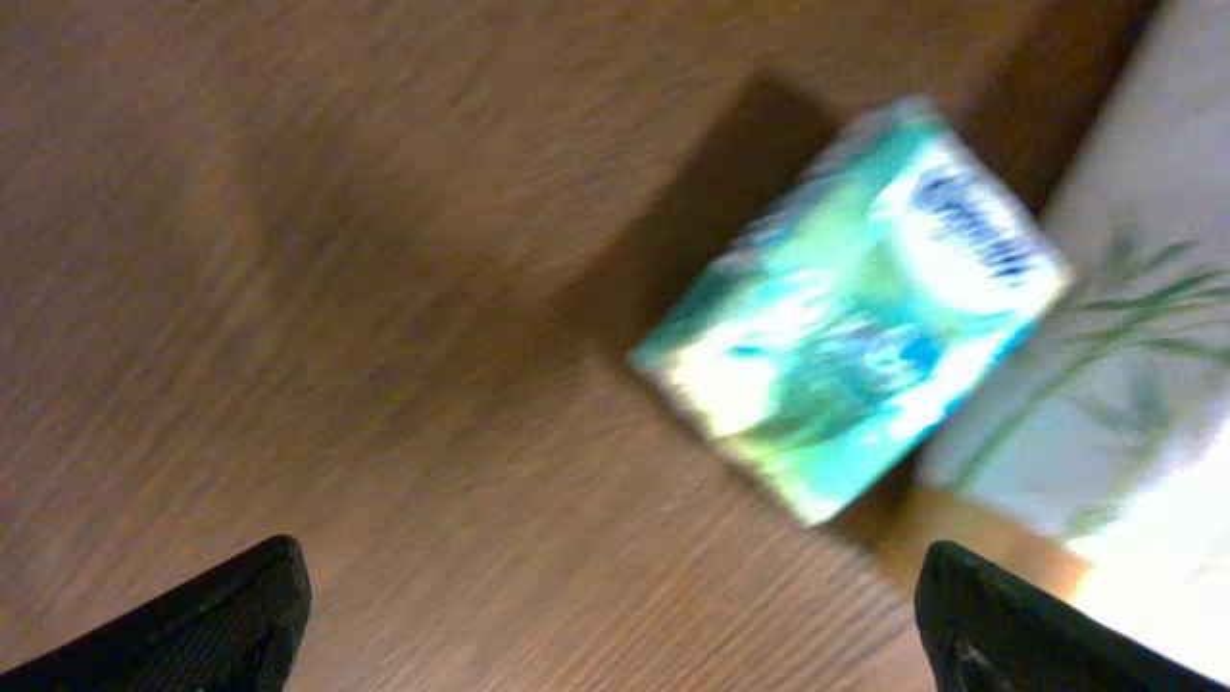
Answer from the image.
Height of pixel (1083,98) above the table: 0.0 centimetres.
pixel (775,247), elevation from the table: 3.8 centimetres.
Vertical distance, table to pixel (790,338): 3.9 centimetres.
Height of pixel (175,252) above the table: 0.0 centimetres.
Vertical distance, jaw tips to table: 6.5 centimetres.
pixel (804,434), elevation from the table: 3.8 centimetres.
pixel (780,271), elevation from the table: 3.9 centimetres.
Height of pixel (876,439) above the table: 3.9 centimetres.
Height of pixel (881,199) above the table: 4.0 centimetres.
